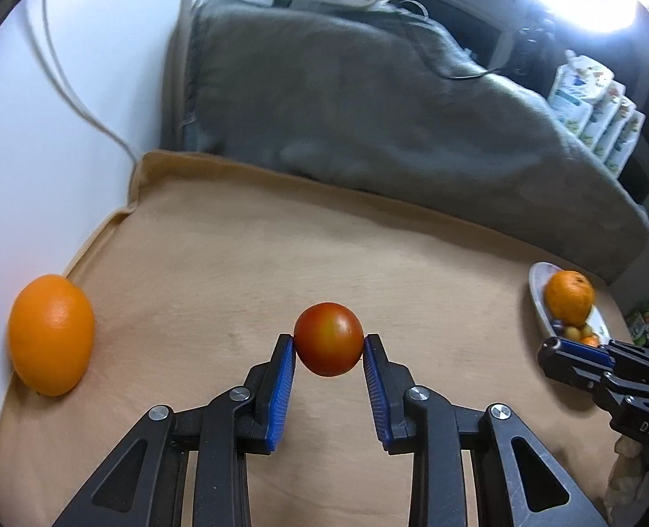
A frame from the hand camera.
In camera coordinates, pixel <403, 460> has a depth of 13 cm.
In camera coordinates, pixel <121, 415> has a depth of 11 cm.
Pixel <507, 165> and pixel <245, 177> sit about 28 cm from each other.
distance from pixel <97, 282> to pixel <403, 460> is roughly 25 cm
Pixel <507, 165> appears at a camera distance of 23 cm.
